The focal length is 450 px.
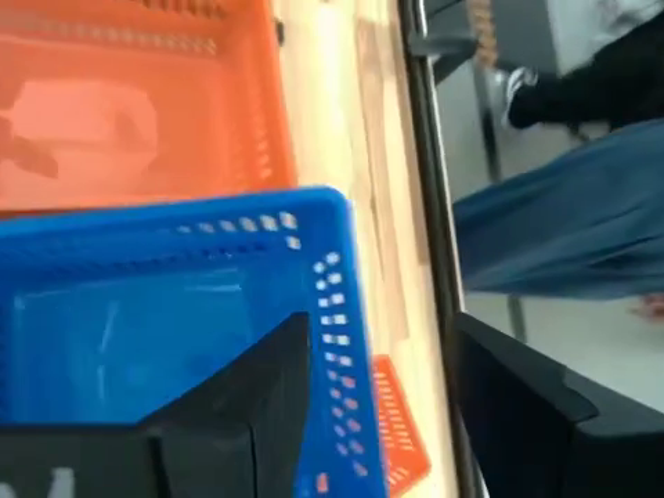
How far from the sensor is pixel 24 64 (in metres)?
0.221

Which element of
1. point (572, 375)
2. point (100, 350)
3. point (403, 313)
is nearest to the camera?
point (572, 375)

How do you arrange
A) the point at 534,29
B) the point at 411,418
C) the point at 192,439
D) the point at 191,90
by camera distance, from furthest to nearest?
1. the point at 534,29
2. the point at 411,418
3. the point at 191,90
4. the point at 192,439

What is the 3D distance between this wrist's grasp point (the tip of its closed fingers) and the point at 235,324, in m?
0.128

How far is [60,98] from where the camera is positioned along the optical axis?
0.226 metres

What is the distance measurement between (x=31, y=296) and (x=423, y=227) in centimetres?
39.2

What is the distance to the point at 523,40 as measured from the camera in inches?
79.07

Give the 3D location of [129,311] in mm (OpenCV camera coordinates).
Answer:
(-96, 30, 214)

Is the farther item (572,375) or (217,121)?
(217,121)

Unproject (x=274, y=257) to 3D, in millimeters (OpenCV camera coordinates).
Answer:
(-26, 4, 202)

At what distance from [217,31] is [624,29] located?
289.8 centimetres

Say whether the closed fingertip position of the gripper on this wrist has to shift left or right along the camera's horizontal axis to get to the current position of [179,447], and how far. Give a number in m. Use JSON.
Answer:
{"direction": "left", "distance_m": 0.026}

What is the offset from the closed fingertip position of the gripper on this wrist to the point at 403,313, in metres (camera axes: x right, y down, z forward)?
(0.063, 0.049, 0.368)

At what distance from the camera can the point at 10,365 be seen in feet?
0.656

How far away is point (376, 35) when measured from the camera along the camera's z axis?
1.748 ft

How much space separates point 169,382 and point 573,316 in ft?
6.736

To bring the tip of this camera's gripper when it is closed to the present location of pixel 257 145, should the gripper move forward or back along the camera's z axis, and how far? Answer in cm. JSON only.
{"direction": "forward", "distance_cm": 12.1}

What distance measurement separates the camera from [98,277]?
207mm

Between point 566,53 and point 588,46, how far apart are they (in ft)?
0.680

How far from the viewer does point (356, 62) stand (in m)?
0.511

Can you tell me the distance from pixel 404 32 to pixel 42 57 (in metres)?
0.428

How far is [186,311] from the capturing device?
218 millimetres

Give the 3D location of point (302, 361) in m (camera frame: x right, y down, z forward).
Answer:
(-0.006, 0.022, 0.088)

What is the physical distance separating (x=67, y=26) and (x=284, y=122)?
0.124m

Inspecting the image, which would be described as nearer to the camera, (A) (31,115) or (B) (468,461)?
(A) (31,115)

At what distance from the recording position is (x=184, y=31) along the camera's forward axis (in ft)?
0.797

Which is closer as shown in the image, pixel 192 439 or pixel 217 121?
pixel 192 439
